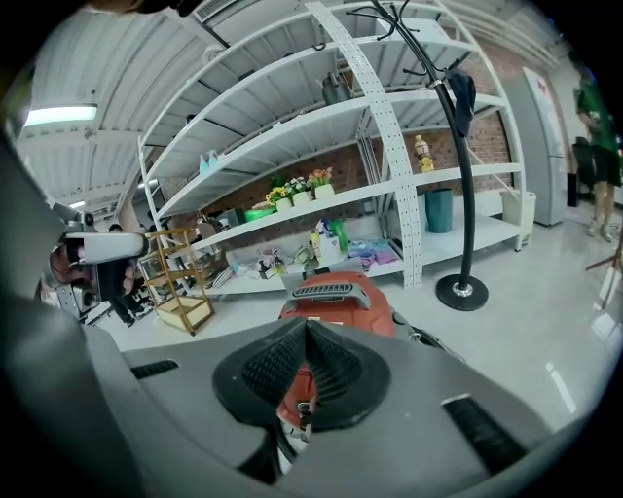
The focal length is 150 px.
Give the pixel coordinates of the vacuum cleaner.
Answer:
[341, 297]

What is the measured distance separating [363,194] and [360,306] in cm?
58.9

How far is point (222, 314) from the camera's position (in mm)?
1100

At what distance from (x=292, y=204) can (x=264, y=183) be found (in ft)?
1.88

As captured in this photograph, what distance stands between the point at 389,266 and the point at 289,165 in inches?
47.46

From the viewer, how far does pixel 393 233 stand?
1.22m

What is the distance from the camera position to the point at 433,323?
0.51m

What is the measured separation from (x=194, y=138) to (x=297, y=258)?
129.2 cm

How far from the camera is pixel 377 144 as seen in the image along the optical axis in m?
1.06

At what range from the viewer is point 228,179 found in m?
1.08

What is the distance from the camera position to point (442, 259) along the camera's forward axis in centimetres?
66.9

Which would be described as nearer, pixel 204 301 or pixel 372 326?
pixel 372 326

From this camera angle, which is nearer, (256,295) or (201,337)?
(201,337)

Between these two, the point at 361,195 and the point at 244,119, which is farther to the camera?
the point at 244,119

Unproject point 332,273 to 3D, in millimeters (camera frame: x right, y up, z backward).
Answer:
(57, -57, -345)

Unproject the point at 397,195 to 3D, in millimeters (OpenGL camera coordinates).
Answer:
(427, 258, -621)

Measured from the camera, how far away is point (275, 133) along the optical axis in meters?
0.62

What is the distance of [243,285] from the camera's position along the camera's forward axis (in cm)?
109.1
